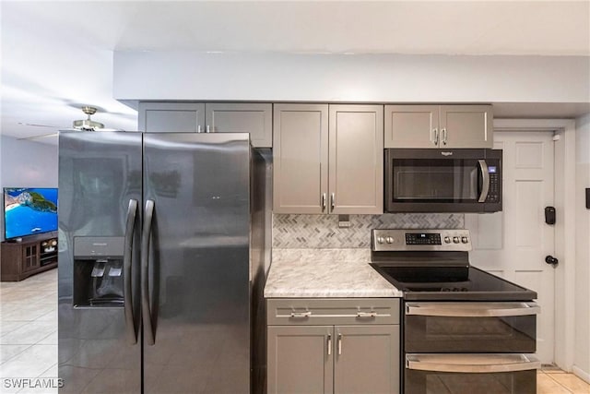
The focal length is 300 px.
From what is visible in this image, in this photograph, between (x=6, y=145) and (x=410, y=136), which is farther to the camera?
(x=6, y=145)

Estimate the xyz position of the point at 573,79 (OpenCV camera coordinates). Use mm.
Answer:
(1910, -802, 2041)

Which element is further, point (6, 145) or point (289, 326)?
point (6, 145)

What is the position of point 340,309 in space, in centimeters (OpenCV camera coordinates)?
(27, 67, 176)

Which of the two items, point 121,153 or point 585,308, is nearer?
point 121,153

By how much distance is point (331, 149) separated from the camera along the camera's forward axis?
2.09m

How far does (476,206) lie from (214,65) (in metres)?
2.05

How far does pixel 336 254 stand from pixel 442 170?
1008mm

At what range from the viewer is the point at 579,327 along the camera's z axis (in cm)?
237

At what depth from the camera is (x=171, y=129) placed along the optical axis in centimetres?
204

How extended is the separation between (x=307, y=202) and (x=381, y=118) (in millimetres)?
783

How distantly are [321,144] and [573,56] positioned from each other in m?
1.83

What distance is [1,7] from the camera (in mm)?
1601

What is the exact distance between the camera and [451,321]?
5.66ft

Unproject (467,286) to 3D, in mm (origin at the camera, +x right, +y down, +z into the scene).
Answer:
(1083, 560, 1867)

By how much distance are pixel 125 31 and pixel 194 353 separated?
75.0 inches

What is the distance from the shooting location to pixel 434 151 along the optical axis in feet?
6.77

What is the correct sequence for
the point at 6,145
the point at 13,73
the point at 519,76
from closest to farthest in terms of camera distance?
the point at 519,76, the point at 13,73, the point at 6,145

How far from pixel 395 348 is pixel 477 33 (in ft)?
6.32

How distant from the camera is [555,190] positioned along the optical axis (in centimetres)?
247

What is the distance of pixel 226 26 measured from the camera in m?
1.71

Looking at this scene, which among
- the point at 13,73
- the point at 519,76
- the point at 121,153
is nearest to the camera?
the point at 121,153

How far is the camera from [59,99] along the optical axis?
3.06 meters
